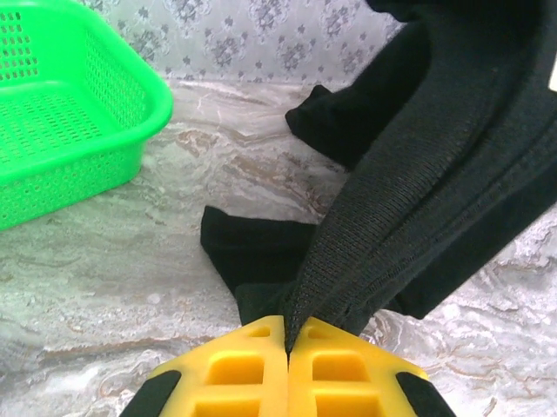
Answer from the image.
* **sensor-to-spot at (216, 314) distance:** 0.31m.
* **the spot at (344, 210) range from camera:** 0.08m.
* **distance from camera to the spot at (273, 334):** 0.08m.
